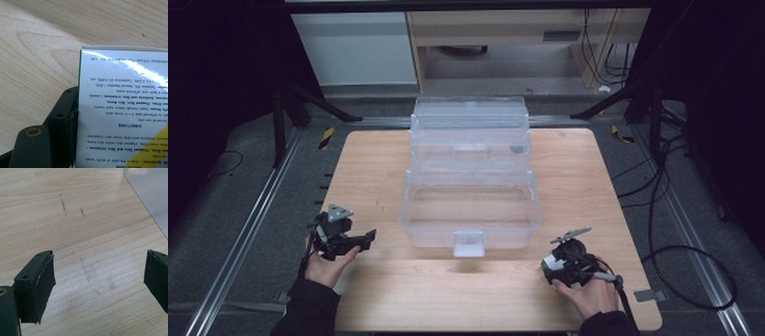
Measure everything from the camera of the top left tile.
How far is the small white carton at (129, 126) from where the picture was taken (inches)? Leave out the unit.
3.1
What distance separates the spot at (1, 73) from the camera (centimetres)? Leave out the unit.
13.7
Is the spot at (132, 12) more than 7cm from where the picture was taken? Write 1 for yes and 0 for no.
1
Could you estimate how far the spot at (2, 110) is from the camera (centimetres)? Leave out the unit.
13.3
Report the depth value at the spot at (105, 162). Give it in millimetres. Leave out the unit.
77
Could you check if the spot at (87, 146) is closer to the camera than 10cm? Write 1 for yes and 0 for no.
1
